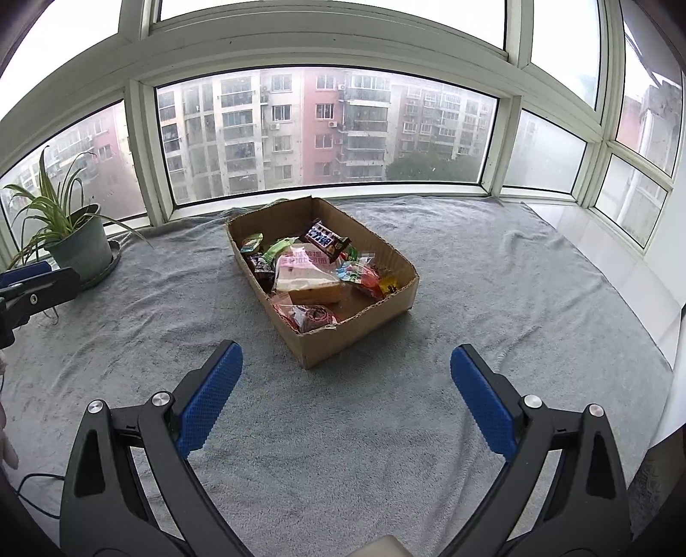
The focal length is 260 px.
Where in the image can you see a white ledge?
(600, 257)

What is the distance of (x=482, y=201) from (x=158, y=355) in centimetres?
80.9

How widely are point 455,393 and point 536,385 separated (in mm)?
122

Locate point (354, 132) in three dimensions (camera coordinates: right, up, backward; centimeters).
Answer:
(2.2, 30.8, -53.2)

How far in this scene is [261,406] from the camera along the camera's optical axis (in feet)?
0.758

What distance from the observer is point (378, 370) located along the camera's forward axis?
0.273 m

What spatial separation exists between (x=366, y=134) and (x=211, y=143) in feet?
1.126

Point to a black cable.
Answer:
(47, 475)

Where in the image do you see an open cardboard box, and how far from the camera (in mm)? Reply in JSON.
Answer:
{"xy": [343, 339], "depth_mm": 270}

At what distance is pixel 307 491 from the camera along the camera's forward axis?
16.8cm

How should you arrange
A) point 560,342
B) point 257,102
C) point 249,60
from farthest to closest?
point 257,102 > point 249,60 > point 560,342

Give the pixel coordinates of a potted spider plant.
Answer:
(69, 232)

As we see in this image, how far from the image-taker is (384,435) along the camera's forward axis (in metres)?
0.213

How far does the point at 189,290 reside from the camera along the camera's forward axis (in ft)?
1.135

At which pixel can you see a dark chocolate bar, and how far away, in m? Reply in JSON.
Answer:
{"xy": [325, 239], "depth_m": 0.341}

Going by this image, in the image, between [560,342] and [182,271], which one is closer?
[560,342]

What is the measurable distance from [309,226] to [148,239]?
35.6 cm

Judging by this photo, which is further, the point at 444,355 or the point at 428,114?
the point at 428,114

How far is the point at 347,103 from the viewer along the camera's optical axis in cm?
48.4

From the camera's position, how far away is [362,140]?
0.550 meters

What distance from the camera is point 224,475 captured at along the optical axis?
0.168 metres

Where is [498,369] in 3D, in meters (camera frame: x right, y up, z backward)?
(0.187, -0.119, -0.264)
